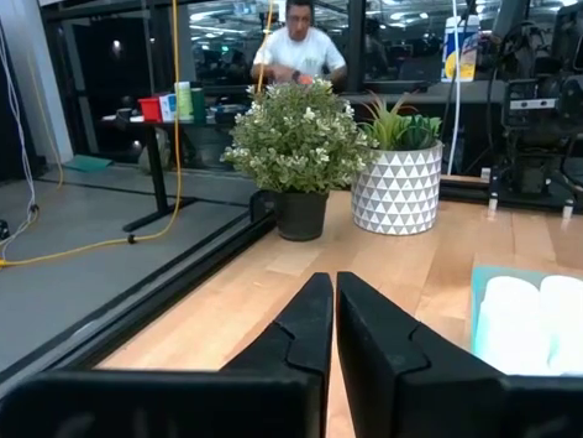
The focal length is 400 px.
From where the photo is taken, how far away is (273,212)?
25.54 inches

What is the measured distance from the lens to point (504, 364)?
247 mm

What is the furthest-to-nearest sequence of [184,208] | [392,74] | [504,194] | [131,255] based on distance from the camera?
[184,208]
[131,255]
[392,74]
[504,194]

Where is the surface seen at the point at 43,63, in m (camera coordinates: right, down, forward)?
(-2.690, -1.684, 4.281)

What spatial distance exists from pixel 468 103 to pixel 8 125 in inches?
183.76

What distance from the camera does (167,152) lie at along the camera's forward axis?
377.5 cm

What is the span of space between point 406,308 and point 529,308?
0.14 metres

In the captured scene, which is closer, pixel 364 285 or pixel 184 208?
pixel 364 285

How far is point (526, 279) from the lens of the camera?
34.4 centimetres

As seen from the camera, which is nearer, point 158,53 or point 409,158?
point 409,158

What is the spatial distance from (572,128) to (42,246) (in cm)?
331.3

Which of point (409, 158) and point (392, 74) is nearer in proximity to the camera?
point (409, 158)

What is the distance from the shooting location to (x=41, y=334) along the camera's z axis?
77.25 inches

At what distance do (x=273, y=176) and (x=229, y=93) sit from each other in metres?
2.80

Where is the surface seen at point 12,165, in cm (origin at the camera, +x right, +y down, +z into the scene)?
(-299.1, -57.7, 422.1)

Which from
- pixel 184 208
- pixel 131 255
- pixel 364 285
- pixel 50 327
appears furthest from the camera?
pixel 184 208

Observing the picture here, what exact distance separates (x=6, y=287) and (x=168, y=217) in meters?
1.34

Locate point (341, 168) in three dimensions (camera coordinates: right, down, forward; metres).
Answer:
(0.063, -0.063, 0.506)

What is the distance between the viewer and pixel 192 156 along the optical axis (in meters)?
4.20

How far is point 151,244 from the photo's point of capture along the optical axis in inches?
116.02

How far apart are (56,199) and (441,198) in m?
4.24

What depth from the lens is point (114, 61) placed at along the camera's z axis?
13.542 feet

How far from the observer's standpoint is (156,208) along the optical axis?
3.66 meters
